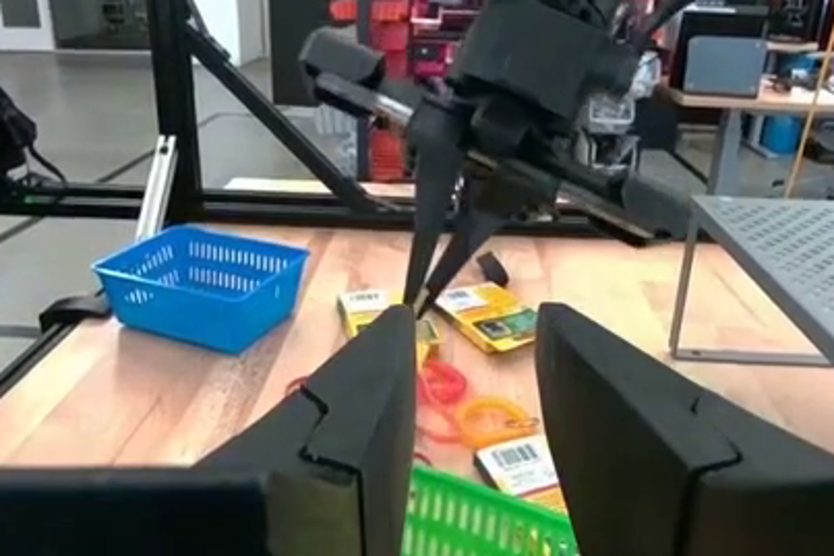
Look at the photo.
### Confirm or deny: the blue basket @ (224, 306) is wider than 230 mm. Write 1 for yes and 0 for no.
0

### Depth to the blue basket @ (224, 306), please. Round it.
Around 0.51 m.

